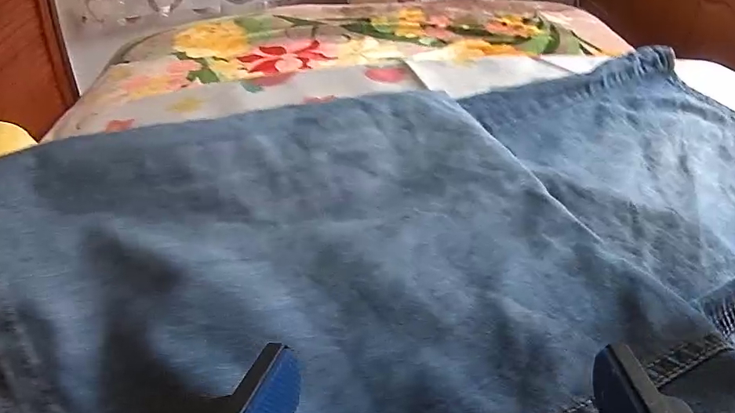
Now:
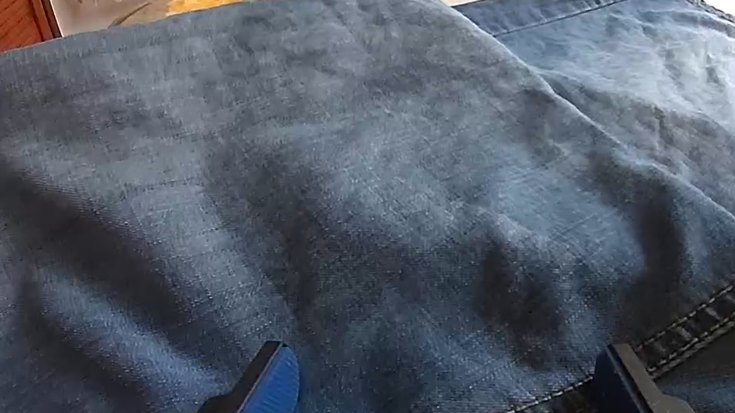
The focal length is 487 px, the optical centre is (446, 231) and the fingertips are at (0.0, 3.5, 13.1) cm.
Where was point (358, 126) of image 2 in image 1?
[395, 223]
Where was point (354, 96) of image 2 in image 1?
[390, 195]
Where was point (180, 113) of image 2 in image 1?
[249, 200]
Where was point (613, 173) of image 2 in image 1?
[593, 263]
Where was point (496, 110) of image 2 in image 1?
[503, 208]
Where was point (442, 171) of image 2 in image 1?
[461, 261]
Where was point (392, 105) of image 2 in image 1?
[420, 204]
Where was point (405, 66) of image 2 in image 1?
[431, 169]
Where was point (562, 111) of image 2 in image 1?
[554, 210]
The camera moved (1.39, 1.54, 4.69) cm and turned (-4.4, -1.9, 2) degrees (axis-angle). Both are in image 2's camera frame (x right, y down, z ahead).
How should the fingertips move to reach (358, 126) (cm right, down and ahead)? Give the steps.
Same point in image 1: (395, 223)
Lens distortion: small
Corrected for the turn = (395, 223) rotated by (4.4, 1.9, -2) degrees = (410, 187)
Parallax in y = 187 - 126 = 61 px
Pixels from centre = 187 - 231 = -44 px
Depth = (focal length × move down - pixels from centre × move ahead) / parallax = (487 × 1.54 - (-44) × 4.69) / 61 = (749.98 - (-206.36)) / 61 = 956.34 / 61 = 15.7 cm
Right of the camera = (x - centre x) × depth / focal length = (358 - 446) × 15.7 / 487 = -2.8 cm
Down from the camera = (y - centre y) × depth / focal length = (126 - 231) × 15.7 / 487 = -3.4 cm
Offset = (right, down, depth) - fingertips = (-2.8, -3.4, 15.7) - (0.0, 3.5, 13.1) = (-2.8, -6.9, 2.6) cm
Between the fingers? no
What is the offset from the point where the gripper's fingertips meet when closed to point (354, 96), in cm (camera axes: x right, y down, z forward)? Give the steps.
Same point in image 1: (390, 195)
Lens distortion: too large to triangulate
Depth by eye ≈ 16.0 cm
Right of the camera ≈ -3.1 cm
Down from the camera ≈ -4.6 cm
Offset = (right, down, depth) - fingertips = (-3.1, -4.6, 16.0) - (0.0, 3.5, 13.1) = (-3.1, -8.1, 2.9) cm
Between the fingers? no
